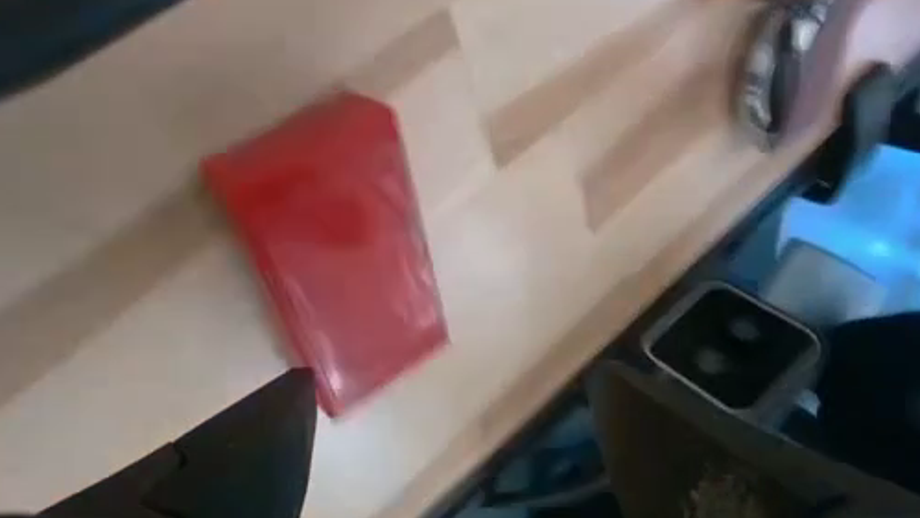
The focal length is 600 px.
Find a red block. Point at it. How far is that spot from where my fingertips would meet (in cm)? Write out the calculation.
Where the fingertips would meet: pixel (462, 388), depth ~ 11.0 cm
Red block: pixel (336, 247), depth ~ 11.6 cm
Ahead = object depth - fingertip depth = 11.6 - 11.0 = 0.6 cm
Right of the fingertips ~ -2.4 cm
Down from the fingertips ~ -2.6 cm
Total distance = sqrt(ahead**2 + right**2 + down**2) = sqrt(0.6**2 + (-2.4)**2 + (-2.6)**2) = 3.6 cm
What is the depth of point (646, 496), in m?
0.088
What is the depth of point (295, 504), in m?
0.090
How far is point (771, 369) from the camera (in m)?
0.195
